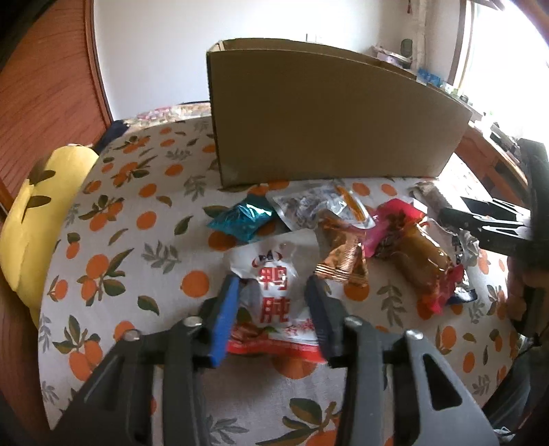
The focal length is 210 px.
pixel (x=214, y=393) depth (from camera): 0.09 m
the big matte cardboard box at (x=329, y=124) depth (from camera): 0.15 m
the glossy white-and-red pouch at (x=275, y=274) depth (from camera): 0.12 m
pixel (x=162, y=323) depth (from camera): 0.11 m
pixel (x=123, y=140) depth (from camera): 0.25 m
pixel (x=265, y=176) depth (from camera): 0.19 m
